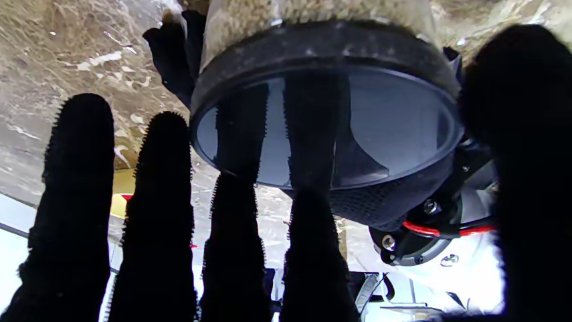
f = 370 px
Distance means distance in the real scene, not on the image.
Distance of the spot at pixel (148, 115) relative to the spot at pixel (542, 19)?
25.9 centimeters

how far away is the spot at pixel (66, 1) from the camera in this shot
18.0 centimeters

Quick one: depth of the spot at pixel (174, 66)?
19.7 centimeters

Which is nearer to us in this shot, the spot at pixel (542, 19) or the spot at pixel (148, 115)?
the spot at pixel (542, 19)

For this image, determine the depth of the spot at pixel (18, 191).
46.2 centimeters

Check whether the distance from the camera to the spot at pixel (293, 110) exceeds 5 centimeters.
yes

